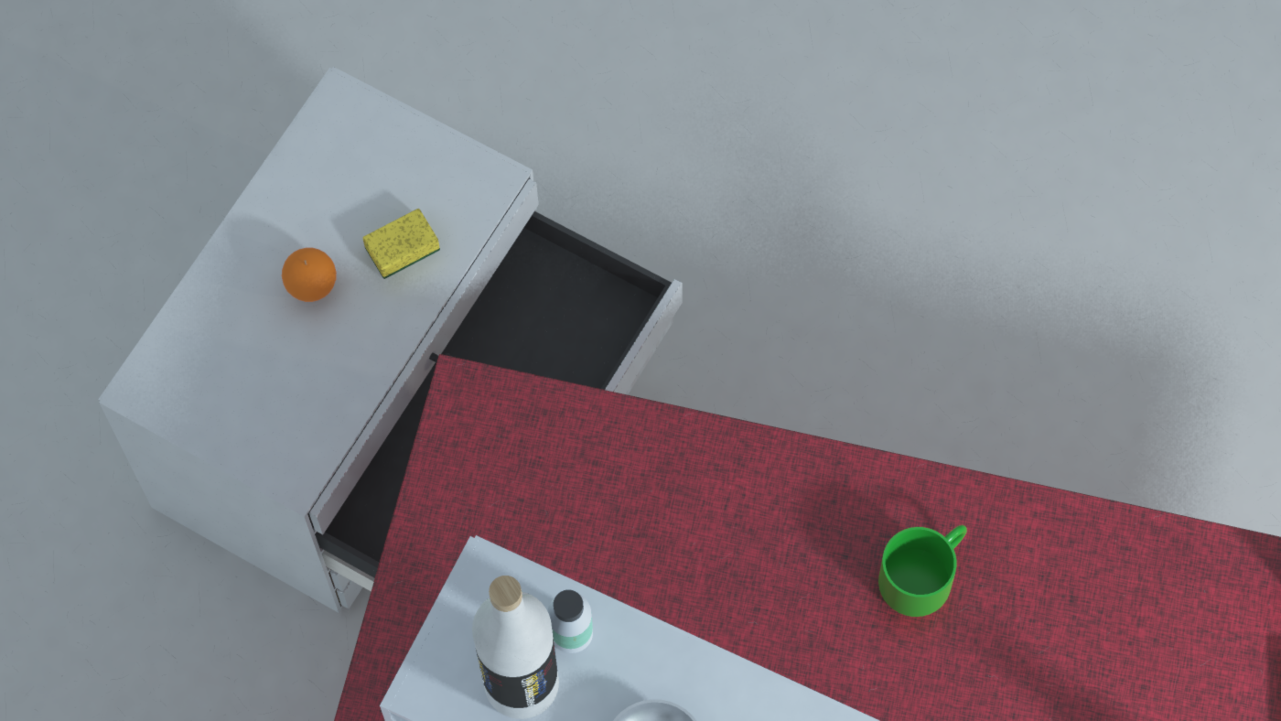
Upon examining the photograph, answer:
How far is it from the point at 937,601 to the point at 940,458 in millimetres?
770

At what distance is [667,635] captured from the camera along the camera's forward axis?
2948 millimetres

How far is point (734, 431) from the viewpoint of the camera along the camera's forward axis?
3.541 meters

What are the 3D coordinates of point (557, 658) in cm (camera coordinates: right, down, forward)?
(-8.5, 30.4, 294.0)

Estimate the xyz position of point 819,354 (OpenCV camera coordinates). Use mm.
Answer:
(263, -9, 4230)

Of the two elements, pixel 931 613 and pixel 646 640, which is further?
pixel 931 613

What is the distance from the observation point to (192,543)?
4.129 meters

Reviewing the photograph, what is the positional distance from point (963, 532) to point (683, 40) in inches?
49.74

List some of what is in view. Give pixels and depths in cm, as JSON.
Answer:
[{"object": "mug", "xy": [919, 569], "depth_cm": 346.5}]

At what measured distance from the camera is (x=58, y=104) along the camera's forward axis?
14.451ft

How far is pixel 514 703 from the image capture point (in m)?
2.862

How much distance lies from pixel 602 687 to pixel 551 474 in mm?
629

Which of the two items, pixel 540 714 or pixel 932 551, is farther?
pixel 932 551

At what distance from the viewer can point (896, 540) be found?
341.7 cm

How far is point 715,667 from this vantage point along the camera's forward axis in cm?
293.4

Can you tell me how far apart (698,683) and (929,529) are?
0.572m

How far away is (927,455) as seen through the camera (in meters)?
4.167

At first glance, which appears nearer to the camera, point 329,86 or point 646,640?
point 646,640
